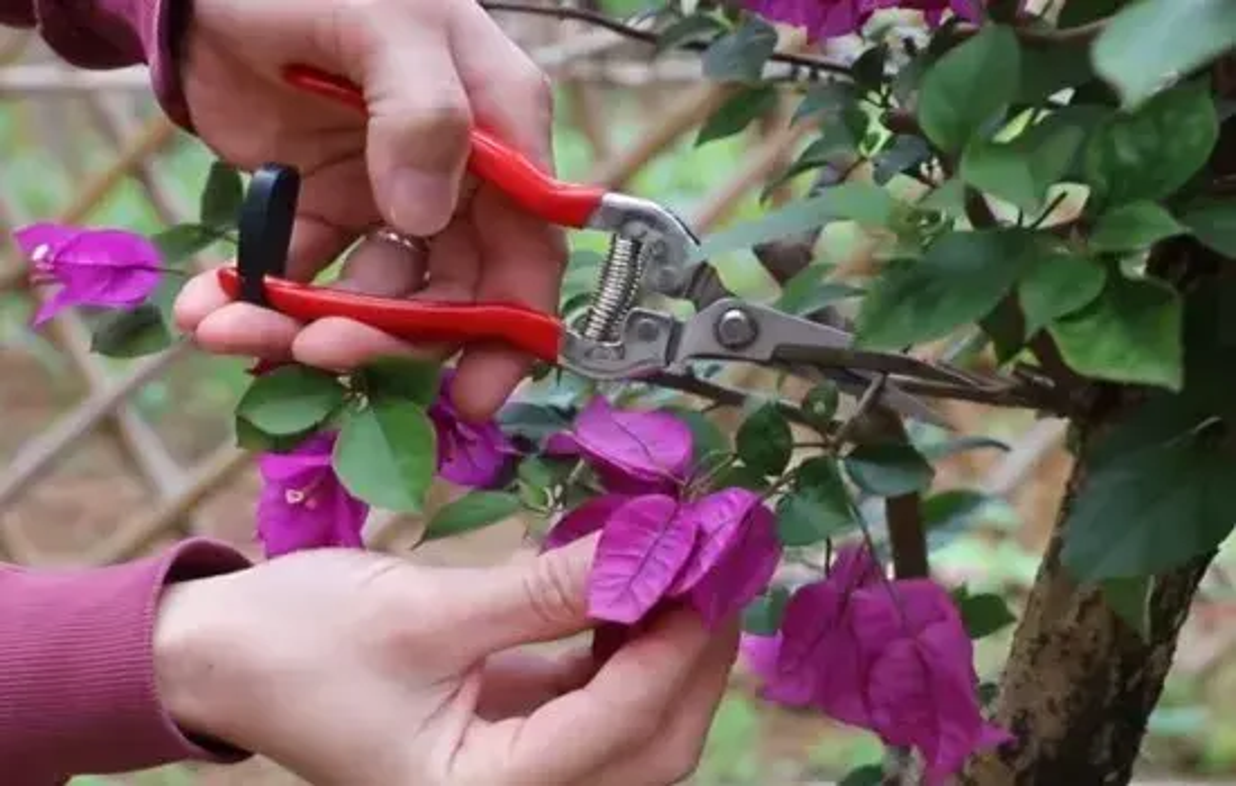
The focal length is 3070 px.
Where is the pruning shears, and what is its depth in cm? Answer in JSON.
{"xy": [610, 308], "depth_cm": 79.6}
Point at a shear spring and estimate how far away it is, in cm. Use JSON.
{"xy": [614, 288], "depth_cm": 79.4}
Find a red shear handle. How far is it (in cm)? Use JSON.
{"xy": [416, 317], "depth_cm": 78.4}
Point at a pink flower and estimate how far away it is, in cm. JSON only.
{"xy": [661, 522], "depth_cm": 73.5}
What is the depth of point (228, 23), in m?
0.84
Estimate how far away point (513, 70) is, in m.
0.81
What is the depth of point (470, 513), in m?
0.81
